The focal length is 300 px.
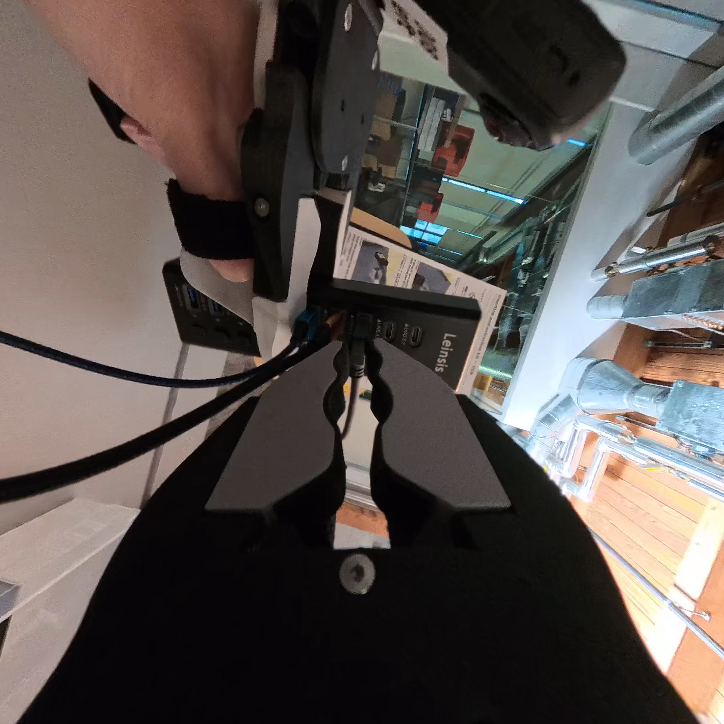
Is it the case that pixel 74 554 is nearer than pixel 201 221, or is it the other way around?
pixel 201 221

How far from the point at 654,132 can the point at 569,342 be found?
172.7cm

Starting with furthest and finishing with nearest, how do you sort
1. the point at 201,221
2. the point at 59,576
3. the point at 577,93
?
the point at 59,576
the point at 201,221
the point at 577,93

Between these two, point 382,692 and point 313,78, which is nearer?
point 382,692

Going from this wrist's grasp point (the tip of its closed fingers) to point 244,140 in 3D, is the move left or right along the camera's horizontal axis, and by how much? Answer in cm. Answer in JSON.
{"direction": "left", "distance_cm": 3.5}

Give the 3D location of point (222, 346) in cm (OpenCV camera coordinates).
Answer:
(-8.1, -0.9, 17.6)

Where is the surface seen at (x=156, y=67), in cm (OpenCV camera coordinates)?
(-6.1, -8.7, 9.0)

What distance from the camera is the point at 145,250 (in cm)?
39.8

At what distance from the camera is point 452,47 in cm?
9.1

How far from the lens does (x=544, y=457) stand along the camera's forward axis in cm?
265.3

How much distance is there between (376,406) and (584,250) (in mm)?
3420

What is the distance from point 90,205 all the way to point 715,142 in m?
4.33

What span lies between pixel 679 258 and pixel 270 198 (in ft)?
9.30

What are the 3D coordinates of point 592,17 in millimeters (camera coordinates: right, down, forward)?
(61, -91, 80)

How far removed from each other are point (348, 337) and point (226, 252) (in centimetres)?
6.5

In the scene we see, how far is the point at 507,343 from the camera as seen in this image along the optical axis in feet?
14.38

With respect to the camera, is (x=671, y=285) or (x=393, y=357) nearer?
(x=393, y=357)

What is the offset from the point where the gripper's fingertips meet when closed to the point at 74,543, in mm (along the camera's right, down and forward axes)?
(-316, 207, 190)

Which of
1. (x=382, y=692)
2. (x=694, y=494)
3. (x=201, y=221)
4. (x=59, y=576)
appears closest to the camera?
(x=382, y=692)

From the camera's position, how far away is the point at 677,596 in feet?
5.82

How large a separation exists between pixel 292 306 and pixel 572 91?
0.382ft

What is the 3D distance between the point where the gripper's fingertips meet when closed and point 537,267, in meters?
4.38

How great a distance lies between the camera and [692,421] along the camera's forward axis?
1668 millimetres

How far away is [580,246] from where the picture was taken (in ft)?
8.88

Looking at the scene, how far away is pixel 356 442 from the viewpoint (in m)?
4.37

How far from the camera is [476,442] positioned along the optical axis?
7.9cm

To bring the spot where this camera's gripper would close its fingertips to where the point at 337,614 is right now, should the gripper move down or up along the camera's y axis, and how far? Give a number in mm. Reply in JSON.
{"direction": "down", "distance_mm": 45}
